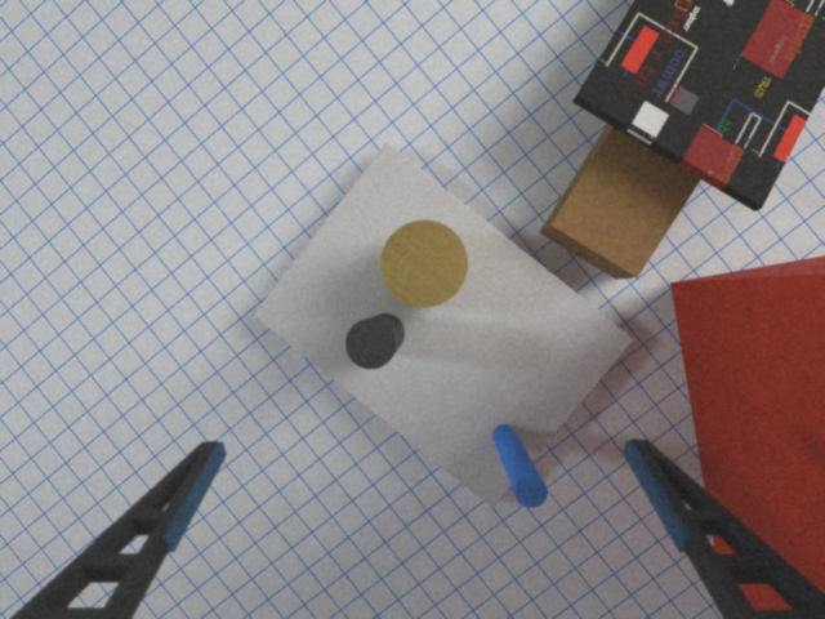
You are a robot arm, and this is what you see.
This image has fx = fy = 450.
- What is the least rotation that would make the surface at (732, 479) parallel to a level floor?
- 90°
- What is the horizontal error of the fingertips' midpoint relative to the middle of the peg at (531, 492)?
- 4.2 centimetres
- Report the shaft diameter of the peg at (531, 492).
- 1.0 centimetres
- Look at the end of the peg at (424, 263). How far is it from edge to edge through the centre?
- 3.3 centimetres
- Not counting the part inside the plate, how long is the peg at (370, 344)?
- 4.5 centimetres
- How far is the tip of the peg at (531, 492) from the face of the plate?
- 5.8 centimetres
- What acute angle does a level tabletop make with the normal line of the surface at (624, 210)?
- 90°
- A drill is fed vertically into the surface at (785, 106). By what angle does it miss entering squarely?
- 11°
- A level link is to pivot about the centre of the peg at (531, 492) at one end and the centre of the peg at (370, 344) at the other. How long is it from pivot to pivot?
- 7.0 centimetres
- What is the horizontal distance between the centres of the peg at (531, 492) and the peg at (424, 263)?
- 8.2 centimetres
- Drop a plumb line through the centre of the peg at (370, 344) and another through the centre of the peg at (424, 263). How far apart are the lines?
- 3.4 centimetres
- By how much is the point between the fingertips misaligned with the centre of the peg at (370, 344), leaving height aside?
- 2.8 centimetres
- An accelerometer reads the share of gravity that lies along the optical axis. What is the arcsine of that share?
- 87°
